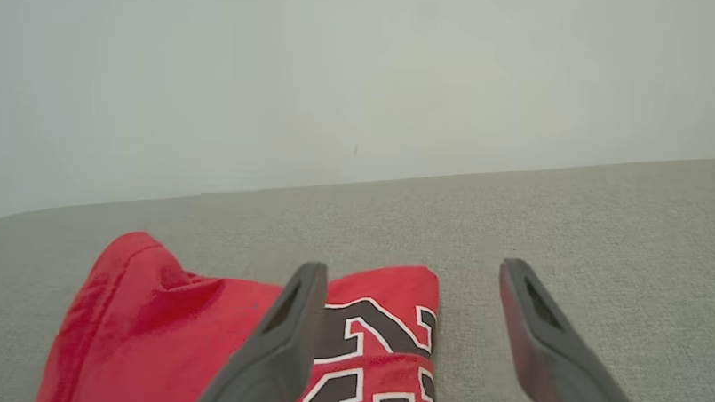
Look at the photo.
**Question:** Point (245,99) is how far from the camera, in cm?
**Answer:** ~65.4 centimeters.

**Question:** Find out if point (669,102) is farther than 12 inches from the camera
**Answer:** Yep.

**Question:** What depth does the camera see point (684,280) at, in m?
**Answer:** ~0.247 meters.

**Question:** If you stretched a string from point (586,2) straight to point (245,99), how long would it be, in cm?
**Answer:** ~46.0 centimeters.

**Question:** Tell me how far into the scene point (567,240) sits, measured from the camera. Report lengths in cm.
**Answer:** ~31.0 centimeters.

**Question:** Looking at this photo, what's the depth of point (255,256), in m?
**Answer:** ~0.378 meters.

